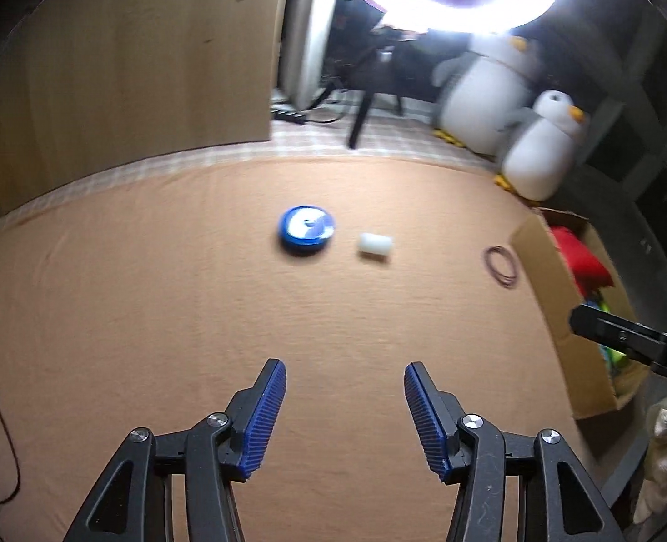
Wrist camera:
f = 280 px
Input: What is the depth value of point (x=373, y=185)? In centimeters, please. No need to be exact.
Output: 33cm
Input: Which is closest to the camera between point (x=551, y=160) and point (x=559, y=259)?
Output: Point (x=559, y=259)
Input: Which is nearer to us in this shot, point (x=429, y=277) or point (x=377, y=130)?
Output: Point (x=429, y=277)
